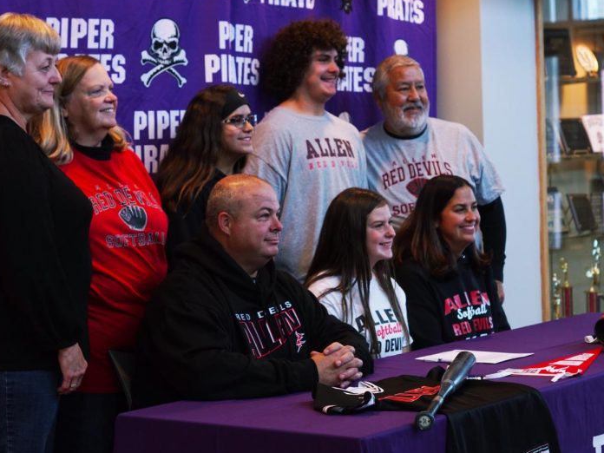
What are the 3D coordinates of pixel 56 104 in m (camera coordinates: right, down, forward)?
(-0.74, -0.37, 3.37)

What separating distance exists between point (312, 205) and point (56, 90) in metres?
1.17

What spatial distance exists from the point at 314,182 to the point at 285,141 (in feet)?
0.62

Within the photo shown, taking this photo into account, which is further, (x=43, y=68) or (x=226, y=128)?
(x=226, y=128)

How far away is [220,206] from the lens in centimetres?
321

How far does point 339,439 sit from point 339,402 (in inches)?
10.0

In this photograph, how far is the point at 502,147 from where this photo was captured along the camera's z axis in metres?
5.44

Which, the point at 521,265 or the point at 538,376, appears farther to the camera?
the point at 521,265

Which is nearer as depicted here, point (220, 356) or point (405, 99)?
point (220, 356)

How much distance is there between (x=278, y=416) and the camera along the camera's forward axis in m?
2.52

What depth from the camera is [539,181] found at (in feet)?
18.5

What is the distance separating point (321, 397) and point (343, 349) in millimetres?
408

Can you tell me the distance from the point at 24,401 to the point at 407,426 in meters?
0.97

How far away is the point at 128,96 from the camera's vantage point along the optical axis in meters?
4.07

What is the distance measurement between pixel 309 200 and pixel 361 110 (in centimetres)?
91

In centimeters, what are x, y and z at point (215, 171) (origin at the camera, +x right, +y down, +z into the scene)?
(-30, -19, 385)

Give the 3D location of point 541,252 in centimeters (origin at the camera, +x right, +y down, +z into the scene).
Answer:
(121, 13, 563)

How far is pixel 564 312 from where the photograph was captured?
6.03 metres

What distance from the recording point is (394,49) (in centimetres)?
514

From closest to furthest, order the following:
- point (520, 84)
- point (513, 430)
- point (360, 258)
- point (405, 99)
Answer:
point (513, 430) → point (360, 258) → point (405, 99) → point (520, 84)

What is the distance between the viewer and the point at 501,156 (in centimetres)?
542

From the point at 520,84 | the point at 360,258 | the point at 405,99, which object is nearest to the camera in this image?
the point at 360,258

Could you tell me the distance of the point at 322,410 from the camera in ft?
8.30
